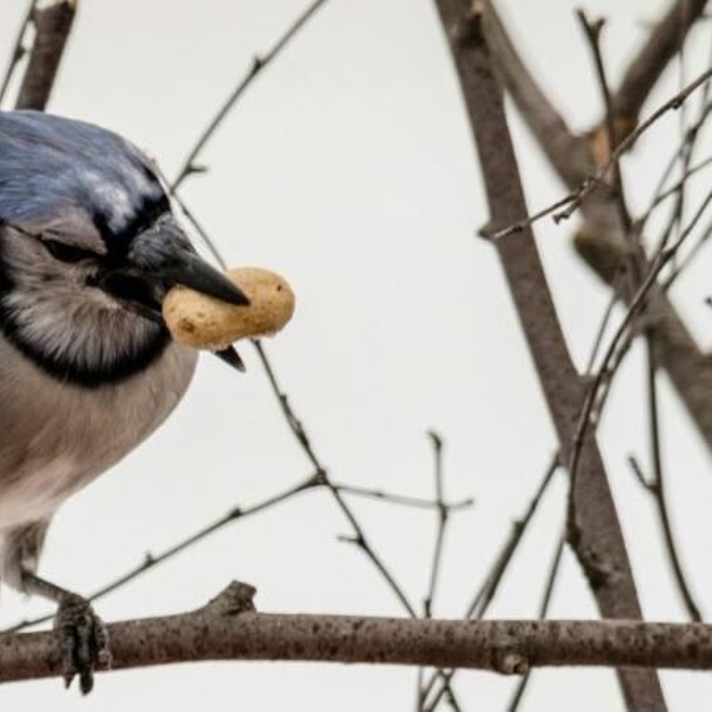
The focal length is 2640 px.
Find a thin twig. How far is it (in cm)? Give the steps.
Location: (663, 494)
Opposite edges: (651, 342), (695, 621)
Size in the image = √((695 - 651)² + (621 - 342)²) = 282 px
Real size ≈ 7.5 cm
Distance = focal length × real size / size in the image = 2640 × 7.5 / 282 = 70.2 cm
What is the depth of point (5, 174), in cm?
74.3
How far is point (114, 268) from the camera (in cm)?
73.0
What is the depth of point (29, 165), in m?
0.739
